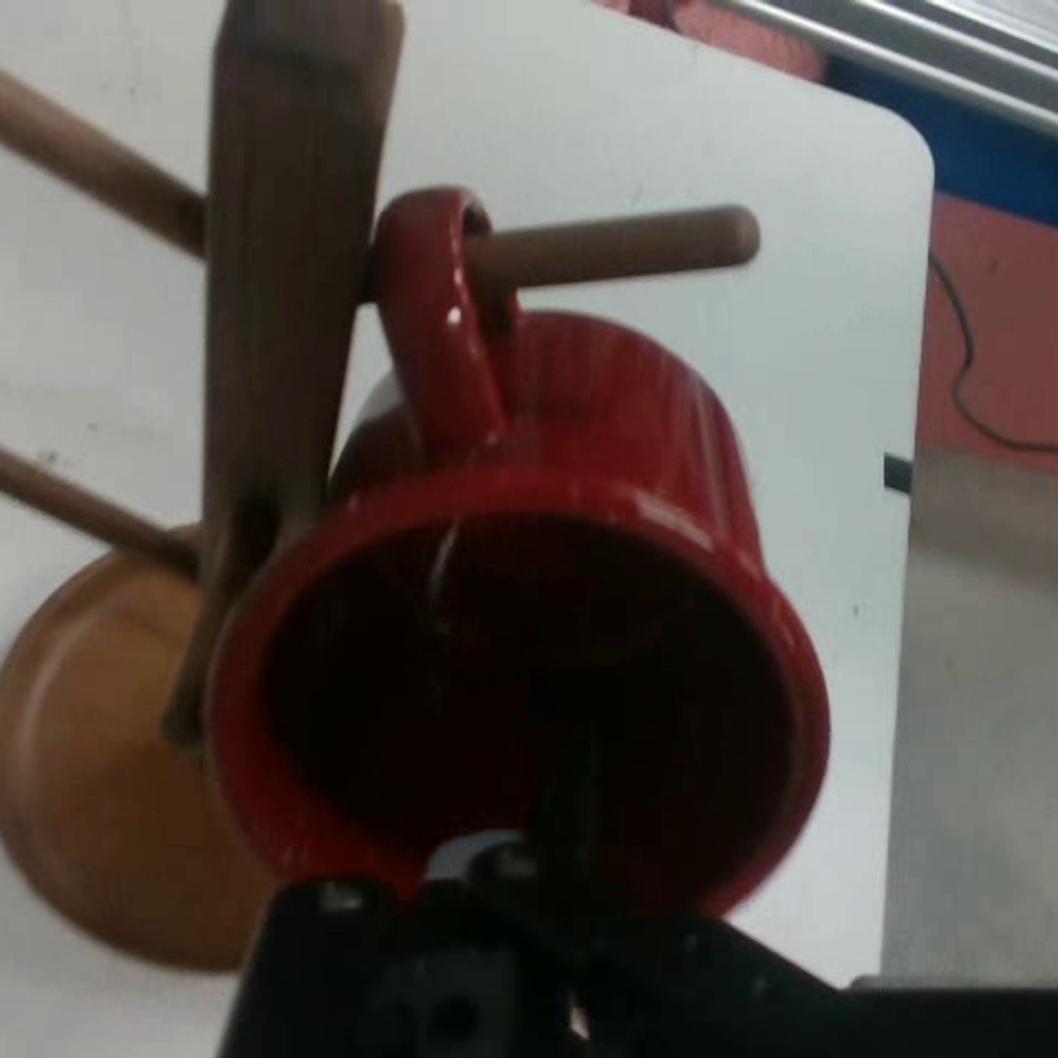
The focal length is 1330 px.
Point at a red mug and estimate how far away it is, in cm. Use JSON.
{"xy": [525, 574], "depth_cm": 29.1}
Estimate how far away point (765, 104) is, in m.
0.64
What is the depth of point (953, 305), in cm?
109.1
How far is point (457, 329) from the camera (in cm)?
20.0
